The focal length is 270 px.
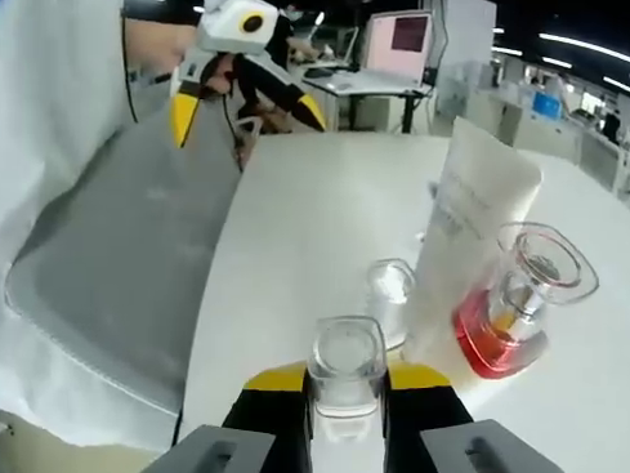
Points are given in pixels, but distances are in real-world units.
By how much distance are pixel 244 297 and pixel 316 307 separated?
75 mm

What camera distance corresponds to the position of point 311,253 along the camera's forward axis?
320 mm

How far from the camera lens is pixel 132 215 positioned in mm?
257

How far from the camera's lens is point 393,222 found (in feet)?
1.195

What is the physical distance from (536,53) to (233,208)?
5.912 meters

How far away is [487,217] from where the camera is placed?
9.2 cm

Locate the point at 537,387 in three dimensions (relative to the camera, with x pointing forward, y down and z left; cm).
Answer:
(15.8, 14.0, -20.0)

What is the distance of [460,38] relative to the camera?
282.1 centimetres

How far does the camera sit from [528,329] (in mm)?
67

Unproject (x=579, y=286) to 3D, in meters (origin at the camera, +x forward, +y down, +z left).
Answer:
(0.052, 0.015, -0.078)

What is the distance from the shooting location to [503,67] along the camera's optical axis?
3395 millimetres

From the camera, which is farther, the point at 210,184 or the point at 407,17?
the point at 407,17

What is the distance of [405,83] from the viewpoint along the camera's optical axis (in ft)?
2.133

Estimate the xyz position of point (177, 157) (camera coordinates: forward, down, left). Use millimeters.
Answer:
(363, -118, 210)

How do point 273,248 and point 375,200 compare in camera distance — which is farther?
point 375,200

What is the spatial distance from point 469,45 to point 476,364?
461.5cm

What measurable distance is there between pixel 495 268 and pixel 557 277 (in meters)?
0.032

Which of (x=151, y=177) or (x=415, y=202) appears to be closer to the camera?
(x=151, y=177)

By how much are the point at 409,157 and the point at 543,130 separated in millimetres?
2484

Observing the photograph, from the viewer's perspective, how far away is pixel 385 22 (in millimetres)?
673

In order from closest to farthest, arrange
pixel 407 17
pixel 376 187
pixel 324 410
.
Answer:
pixel 324 410, pixel 376 187, pixel 407 17

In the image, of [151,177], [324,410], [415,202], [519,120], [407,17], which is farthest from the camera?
[519,120]

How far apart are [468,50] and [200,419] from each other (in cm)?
465.5
